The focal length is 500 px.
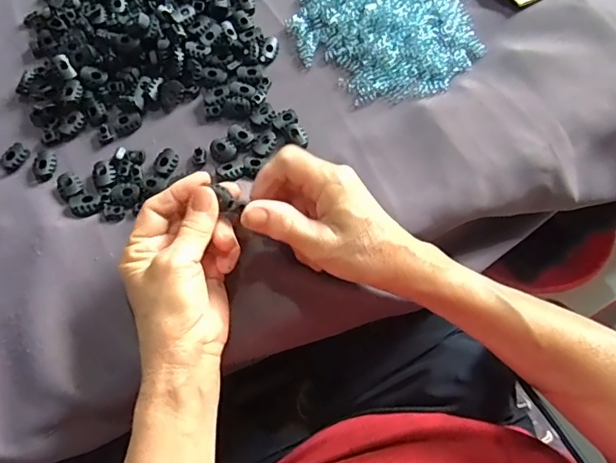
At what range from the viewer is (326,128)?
39.6 centimetres

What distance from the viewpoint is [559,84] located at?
410mm

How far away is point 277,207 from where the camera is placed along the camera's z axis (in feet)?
1.010

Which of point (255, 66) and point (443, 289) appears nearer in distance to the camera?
point (443, 289)

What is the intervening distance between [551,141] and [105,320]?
1.200ft

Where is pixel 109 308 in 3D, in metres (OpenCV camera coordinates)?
(-0.137, 0.052, 0.348)

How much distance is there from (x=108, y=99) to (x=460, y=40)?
11.97 inches

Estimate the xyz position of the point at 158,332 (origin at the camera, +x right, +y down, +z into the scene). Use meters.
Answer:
(-0.085, 0.056, 0.288)

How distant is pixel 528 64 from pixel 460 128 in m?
0.090

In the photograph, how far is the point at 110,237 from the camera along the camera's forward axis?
36.3 centimetres

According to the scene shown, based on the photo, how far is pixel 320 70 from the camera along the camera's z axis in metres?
0.415

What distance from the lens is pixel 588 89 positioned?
0.414 meters

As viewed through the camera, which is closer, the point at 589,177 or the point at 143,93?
the point at 143,93

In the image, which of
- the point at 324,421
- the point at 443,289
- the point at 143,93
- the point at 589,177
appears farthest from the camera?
the point at 324,421

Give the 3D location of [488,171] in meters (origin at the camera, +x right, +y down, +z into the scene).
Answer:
(0.141, -0.048, 0.389)

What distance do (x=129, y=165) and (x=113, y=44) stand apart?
10.4cm

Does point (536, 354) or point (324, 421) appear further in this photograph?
point (324, 421)

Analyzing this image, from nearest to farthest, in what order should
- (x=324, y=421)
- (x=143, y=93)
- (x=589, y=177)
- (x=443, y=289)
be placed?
(x=443, y=289), (x=143, y=93), (x=589, y=177), (x=324, y=421)

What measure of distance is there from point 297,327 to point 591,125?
0.967 feet

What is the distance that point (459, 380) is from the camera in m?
0.423

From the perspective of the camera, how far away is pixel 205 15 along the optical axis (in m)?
0.411

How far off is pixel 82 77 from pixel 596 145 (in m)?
0.437

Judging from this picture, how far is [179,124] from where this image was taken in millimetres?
396
